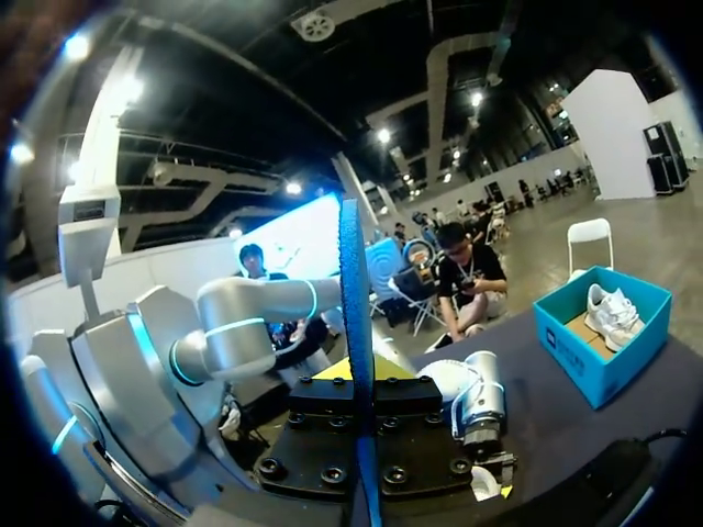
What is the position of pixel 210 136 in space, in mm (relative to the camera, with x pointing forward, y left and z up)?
(3188, 3059, 2611)

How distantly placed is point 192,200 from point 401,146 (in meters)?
5.812

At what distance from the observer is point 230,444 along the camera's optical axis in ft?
4.620

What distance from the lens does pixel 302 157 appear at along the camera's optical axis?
516.4cm

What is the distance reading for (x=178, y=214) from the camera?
3743 millimetres

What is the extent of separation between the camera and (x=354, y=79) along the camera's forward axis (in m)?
3.595

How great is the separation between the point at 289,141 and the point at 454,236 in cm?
481.1

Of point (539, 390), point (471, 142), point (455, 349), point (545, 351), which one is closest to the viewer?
point (539, 390)

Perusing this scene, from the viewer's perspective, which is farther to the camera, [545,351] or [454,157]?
[454,157]

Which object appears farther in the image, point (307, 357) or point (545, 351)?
point (307, 357)

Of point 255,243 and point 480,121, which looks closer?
point 255,243

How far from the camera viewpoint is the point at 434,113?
511.0 centimetres

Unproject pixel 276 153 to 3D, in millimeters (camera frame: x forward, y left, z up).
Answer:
(4643, 2126, 2749)

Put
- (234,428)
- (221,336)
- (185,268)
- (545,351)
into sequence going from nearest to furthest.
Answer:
(221,336) < (545,351) < (234,428) < (185,268)

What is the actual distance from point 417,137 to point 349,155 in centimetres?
212.6

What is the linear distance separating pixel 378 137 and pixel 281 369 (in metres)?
5.984

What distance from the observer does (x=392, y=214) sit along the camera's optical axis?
621.2 cm

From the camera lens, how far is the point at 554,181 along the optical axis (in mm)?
4986

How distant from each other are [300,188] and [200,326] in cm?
592.3

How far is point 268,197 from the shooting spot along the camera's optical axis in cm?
552.1

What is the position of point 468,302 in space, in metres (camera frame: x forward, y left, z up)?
(1.436, -0.681, -0.217)

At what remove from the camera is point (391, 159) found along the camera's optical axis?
20.582 feet

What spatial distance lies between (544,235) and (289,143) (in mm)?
5992
